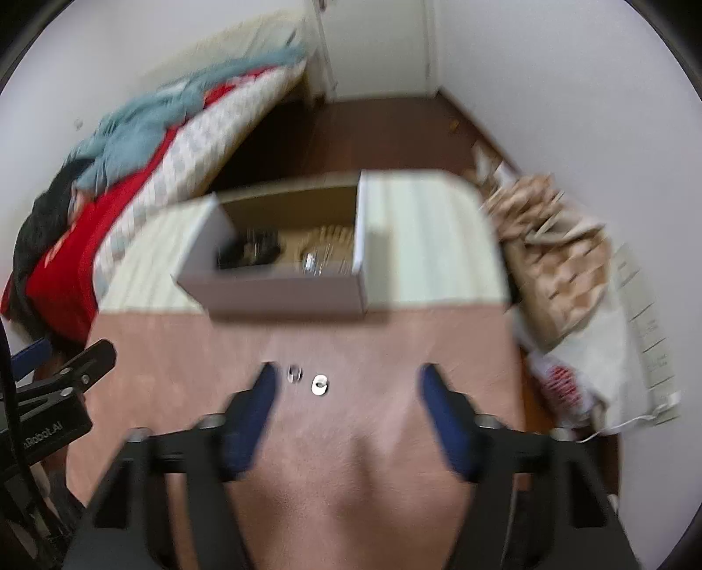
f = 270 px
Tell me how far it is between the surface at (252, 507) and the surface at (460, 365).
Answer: About 0.214 m
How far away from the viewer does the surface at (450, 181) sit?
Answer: About 0.320 m
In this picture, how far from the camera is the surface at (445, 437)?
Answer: About 0.078 m
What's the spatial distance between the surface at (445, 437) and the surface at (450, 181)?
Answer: About 0.332 m
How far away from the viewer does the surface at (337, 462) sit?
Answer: About 0.181 m
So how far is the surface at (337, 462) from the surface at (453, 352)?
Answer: About 0.131 m
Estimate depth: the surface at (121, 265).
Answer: About 0.356 m
